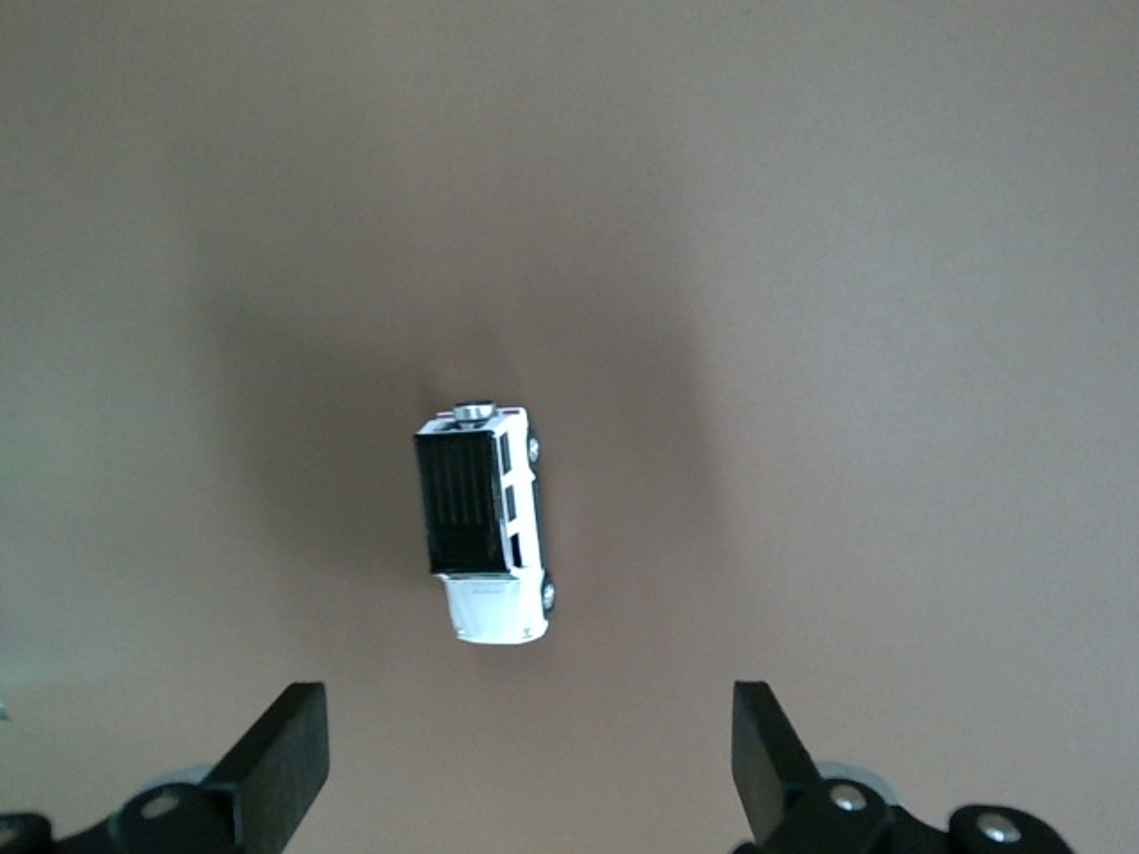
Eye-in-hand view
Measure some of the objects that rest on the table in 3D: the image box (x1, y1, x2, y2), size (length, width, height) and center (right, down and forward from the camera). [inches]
white toy car: [415, 400, 557, 644], [4.9, 2.1, 1.9], [-1.5, 1.9, 13.9] in

